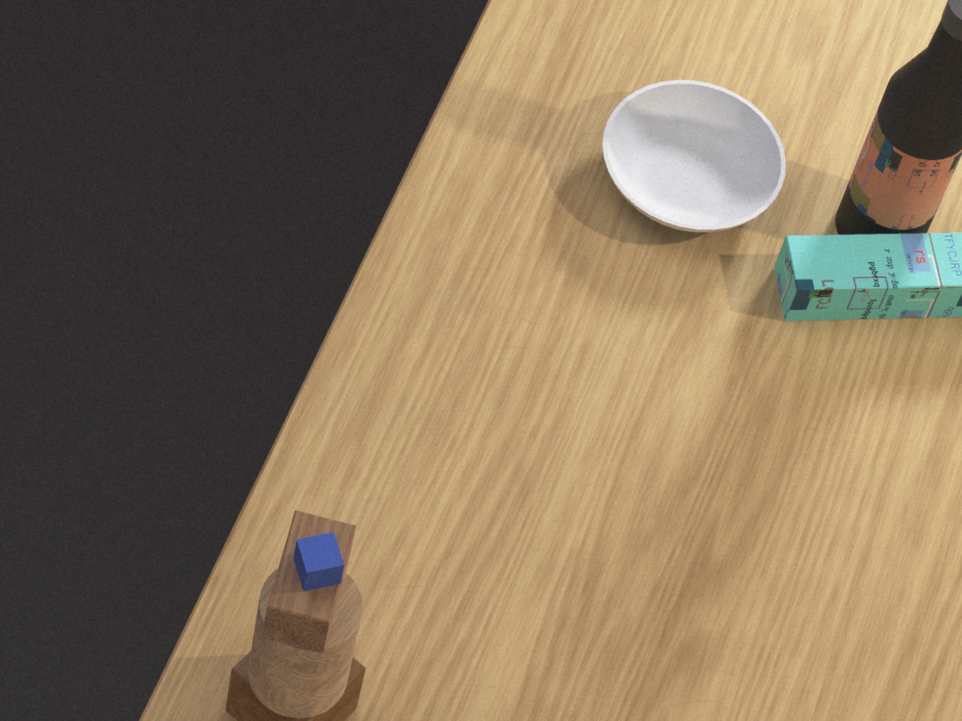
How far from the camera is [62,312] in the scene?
119.28 inches

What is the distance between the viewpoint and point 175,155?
10.340 feet

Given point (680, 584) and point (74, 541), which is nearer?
point (680, 584)

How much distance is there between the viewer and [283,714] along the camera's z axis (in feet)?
5.674

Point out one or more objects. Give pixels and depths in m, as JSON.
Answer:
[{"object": "cube", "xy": [318, 561], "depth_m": 1.628}]

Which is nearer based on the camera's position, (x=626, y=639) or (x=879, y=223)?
(x=626, y=639)

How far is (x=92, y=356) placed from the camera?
3.007 metres

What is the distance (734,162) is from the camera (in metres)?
2.050

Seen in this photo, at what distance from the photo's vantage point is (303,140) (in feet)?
10.446

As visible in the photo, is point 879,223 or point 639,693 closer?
point 639,693

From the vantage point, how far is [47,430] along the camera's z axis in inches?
116.33

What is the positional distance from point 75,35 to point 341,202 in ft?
1.110

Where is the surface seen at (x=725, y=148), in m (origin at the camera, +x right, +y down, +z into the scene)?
(0.163, -0.141, 2.055)

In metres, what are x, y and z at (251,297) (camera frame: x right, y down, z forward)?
(-0.228, -0.062, 3.070)

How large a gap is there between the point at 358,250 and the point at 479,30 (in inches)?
41.06

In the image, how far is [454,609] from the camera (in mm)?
1844

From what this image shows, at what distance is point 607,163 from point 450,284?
13.3cm

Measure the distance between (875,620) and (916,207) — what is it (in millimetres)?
276
